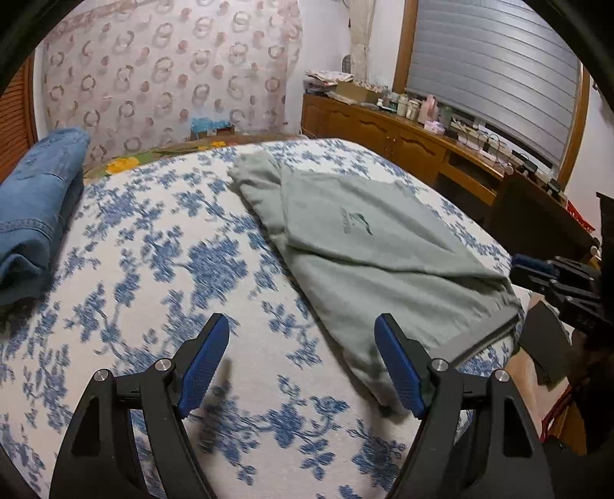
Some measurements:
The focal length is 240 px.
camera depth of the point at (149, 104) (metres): 1.250
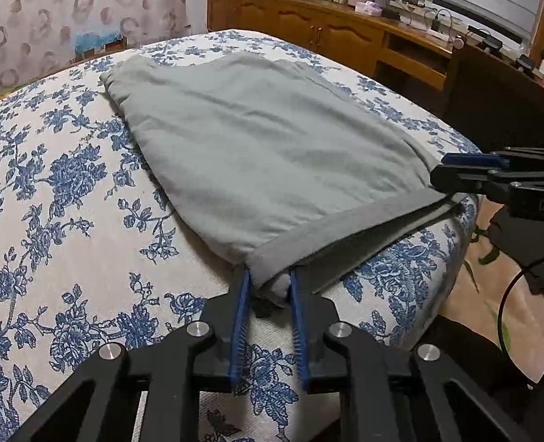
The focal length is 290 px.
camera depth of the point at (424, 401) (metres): 0.053
